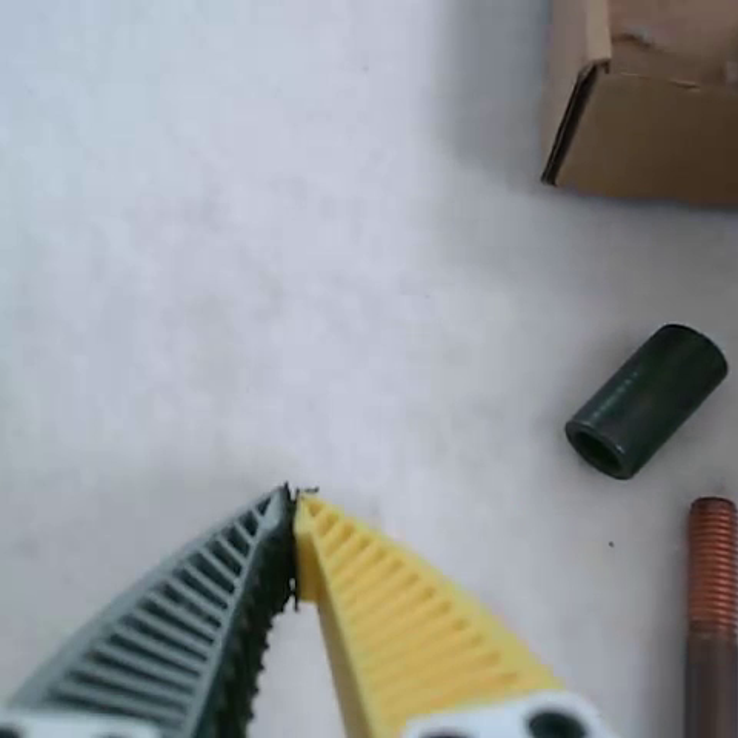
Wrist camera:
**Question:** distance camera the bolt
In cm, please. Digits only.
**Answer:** 14

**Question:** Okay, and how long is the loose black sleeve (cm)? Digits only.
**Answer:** 4

